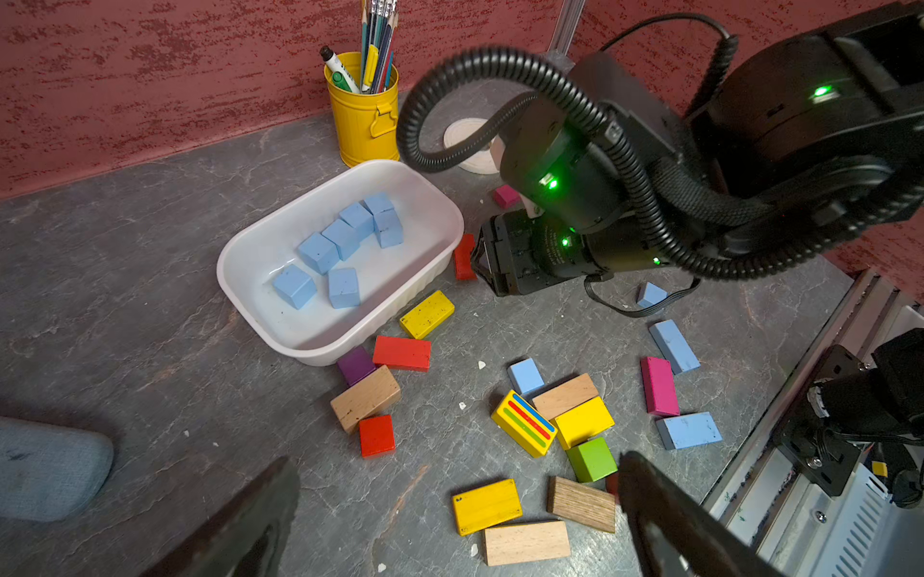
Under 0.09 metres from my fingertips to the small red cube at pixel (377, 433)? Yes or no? no
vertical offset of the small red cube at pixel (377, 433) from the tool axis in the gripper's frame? down 0.158 metres
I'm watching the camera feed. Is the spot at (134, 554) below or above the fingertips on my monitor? below
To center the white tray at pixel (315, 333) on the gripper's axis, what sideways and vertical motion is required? left 0.157 metres, then down 0.118 metres
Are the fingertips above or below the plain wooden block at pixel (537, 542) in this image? above
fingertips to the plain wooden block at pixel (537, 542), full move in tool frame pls right 0.069 metres, then down 0.228 metres, then forward 0.096 metres
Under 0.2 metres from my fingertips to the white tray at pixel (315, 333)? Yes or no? no
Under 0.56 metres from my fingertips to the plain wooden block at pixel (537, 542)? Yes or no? yes
